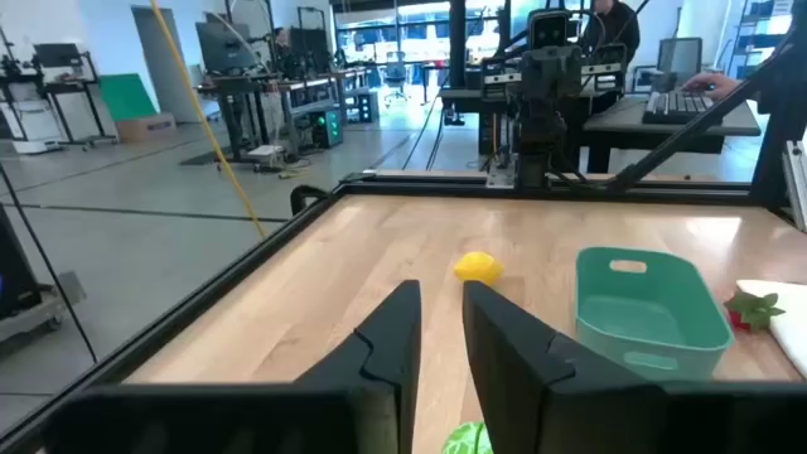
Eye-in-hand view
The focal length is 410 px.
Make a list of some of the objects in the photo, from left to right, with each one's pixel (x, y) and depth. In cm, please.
computer monitor: [49, 56]; 477.9 cm
green board: [125, 96]; 522.8 cm
cardboard box: [159, 125]; 542.5 cm
computer monitor: [222, 51]; 366.2 cm
computer monitor: [301, 39]; 424.1 cm
office chair: [395, 75]; 485.9 cm
yellow lemon: [483, 267]; 45.4 cm
green plastic basket: [653, 314]; 39.9 cm
black keyboard: [675, 107]; 96.6 cm
computer monitor: [681, 58]; 447.4 cm

